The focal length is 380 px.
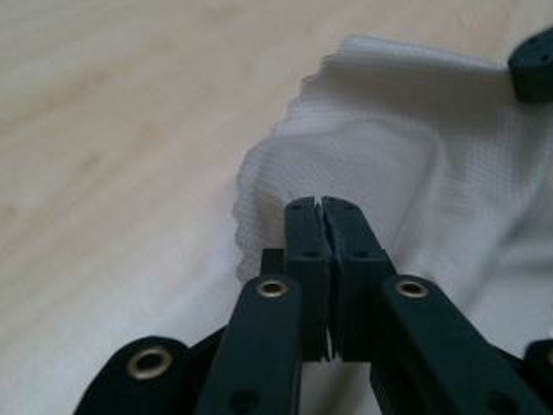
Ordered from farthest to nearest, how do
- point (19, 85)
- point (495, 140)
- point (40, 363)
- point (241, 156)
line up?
point (19, 85) > point (241, 156) > point (495, 140) > point (40, 363)

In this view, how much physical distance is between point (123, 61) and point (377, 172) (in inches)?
7.65

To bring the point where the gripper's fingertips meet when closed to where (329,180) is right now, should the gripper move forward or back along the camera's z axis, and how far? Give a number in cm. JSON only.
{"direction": "forward", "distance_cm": 4.8}

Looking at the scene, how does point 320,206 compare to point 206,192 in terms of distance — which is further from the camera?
point 206,192

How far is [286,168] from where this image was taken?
163 mm

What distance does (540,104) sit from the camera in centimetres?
16.4

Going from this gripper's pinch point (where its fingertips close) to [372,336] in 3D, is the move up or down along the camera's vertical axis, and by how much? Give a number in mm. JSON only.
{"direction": "down", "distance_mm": 20}

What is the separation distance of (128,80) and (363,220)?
0.21 metres

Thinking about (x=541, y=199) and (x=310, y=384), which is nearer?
(x=310, y=384)

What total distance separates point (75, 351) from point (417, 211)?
0.546 feet

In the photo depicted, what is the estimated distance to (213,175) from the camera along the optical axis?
20.5 centimetres

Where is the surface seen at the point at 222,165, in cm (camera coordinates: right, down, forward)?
(-3.0, -2.4, 20.9)

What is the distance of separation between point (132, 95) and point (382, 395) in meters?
0.23

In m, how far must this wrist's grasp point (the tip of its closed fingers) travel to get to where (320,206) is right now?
0.01

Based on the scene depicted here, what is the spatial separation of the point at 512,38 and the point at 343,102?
193 millimetres

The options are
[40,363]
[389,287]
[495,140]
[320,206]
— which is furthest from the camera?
[495,140]

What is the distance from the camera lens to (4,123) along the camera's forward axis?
222mm

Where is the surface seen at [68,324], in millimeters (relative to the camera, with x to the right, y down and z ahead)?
(-89, 50, 159)

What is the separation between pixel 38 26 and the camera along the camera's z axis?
0.912 feet

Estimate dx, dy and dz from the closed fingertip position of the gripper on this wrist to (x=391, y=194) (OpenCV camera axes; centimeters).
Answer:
(4.1, -1.2, 6.0)

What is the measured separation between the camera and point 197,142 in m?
0.22

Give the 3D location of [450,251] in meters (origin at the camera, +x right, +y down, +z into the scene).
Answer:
(0.083, 0.021, 0.177)

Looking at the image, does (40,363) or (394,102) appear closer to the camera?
(40,363)

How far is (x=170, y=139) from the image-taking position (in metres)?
0.22

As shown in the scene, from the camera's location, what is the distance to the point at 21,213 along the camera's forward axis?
189 millimetres

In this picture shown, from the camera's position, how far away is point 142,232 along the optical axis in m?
0.18

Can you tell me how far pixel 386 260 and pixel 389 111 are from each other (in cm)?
12.8
